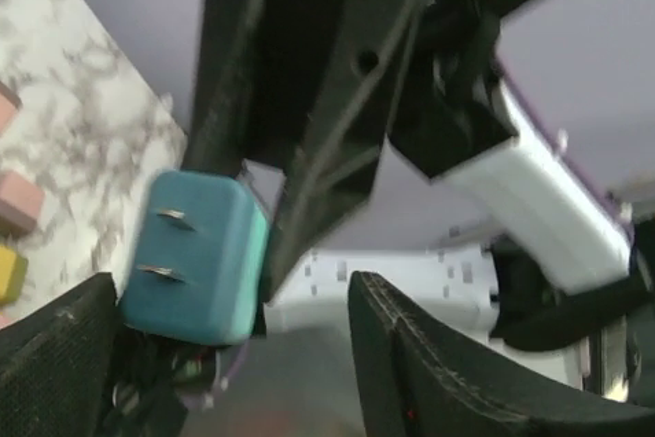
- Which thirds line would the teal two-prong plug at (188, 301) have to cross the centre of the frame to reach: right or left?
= right
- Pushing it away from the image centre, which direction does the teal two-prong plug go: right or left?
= left
